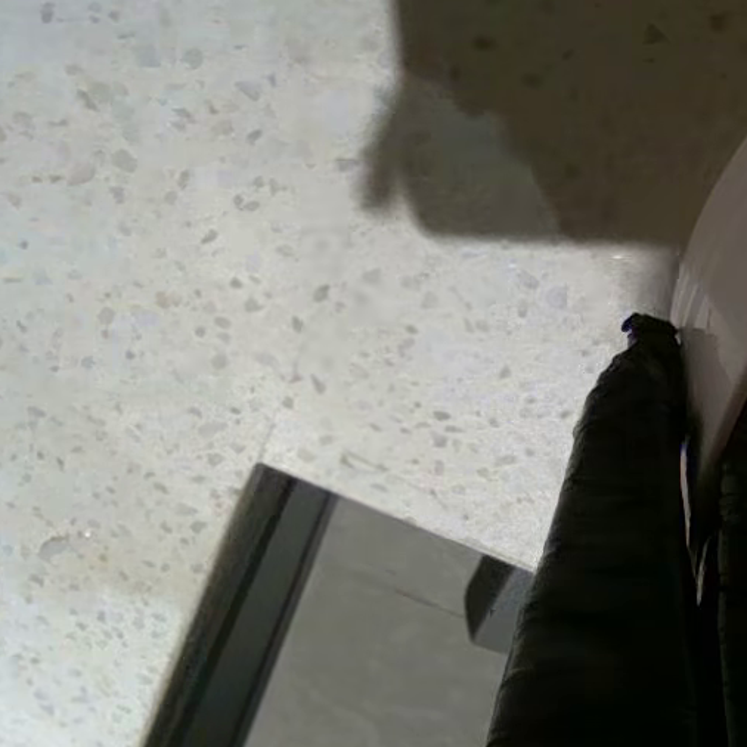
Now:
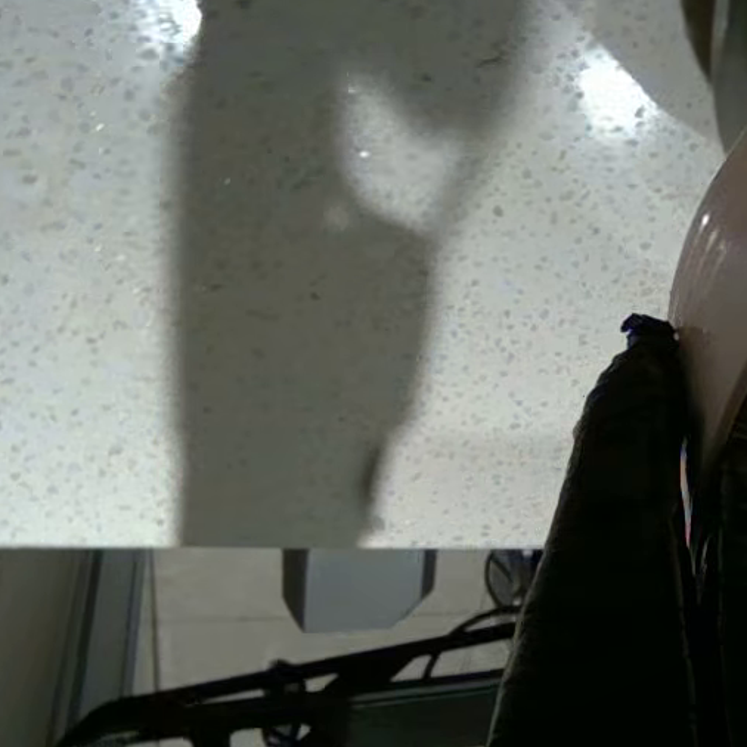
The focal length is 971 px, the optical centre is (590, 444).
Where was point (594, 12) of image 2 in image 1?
out of view
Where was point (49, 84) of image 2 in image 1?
out of view
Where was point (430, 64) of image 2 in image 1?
out of view
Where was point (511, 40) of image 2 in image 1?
out of view
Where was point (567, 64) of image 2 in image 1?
out of view
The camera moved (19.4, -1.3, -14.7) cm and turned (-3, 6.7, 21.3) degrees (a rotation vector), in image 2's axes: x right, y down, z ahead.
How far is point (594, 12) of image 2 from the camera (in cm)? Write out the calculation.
Match in image 1: out of view, so can't triangulate
Depth: about 31.5 cm
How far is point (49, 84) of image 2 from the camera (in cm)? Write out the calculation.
Match in image 1: out of view, so can't triangulate
Depth: about 27.9 cm
